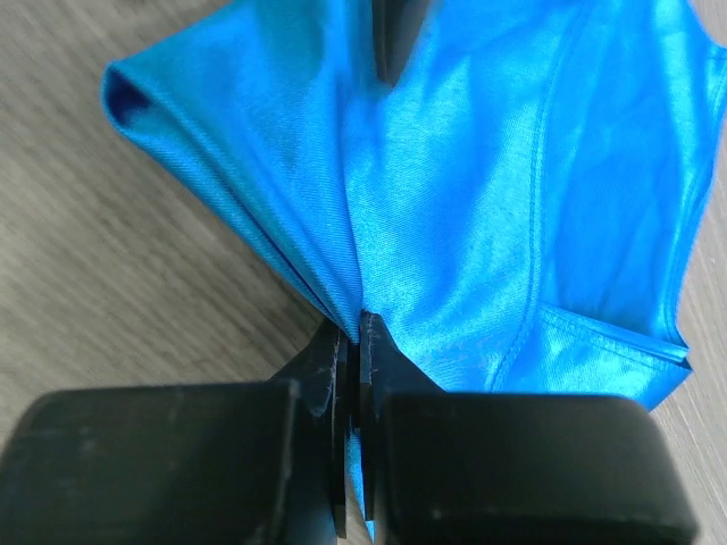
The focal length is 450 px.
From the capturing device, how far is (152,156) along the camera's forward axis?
109 millimetres

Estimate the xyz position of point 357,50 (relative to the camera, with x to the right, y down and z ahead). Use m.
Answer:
(-0.003, -0.072, 0.144)

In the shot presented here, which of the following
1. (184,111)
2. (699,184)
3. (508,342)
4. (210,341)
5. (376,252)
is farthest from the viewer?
(699,184)

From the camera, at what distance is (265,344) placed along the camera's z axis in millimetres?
141

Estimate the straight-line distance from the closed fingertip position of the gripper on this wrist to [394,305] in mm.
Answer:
17

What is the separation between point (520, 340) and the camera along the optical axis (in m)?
0.195

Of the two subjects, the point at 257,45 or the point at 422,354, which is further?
the point at 422,354

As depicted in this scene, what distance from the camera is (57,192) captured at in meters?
0.109

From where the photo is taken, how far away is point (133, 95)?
10.9cm

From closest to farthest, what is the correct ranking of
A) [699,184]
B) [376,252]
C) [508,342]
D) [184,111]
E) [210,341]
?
[184,111]
[210,341]
[376,252]
[508,342]
[699,184]

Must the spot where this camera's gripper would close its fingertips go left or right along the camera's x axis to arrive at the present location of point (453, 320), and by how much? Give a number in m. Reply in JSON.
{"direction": "right", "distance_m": 0.037}

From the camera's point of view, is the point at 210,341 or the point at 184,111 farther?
the point at 210,341

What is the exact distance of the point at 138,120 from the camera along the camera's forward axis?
10.8 centimetres

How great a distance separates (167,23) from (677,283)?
0.967 ft

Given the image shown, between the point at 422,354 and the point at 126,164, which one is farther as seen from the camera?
the point at 422,354

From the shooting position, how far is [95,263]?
115mm

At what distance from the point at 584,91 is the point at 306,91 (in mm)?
151

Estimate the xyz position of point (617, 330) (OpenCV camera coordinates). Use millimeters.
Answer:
(130, 30, 227)

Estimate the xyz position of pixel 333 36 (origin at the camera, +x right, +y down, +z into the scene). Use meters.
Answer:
(-0.010, -0.073, 0.137)

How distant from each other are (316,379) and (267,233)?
0.151 feet

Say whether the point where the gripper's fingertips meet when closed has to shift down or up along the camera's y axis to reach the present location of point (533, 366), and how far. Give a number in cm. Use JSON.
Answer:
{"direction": "down", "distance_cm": 2.5}

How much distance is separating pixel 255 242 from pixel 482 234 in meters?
0.098

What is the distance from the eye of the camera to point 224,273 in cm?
13.2

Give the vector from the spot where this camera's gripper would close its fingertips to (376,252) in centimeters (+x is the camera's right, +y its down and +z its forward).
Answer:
(0.7, -2.5, 0.5)

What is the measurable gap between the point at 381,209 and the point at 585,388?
14.6 centimetres

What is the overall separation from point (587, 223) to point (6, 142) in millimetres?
230

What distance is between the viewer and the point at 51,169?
108mm
